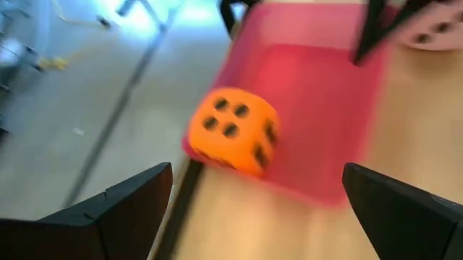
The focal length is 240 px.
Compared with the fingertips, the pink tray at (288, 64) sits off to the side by 7.5 centimetres right.
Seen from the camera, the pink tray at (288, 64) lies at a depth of 36.9 centimetres.
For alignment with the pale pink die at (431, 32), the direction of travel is right.
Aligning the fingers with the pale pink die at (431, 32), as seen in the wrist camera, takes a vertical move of 7.3 centimetres up.
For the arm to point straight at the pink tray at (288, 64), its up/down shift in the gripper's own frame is 3.1 centimetres up.
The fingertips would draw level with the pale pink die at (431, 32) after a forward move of 19.9 centimetres.
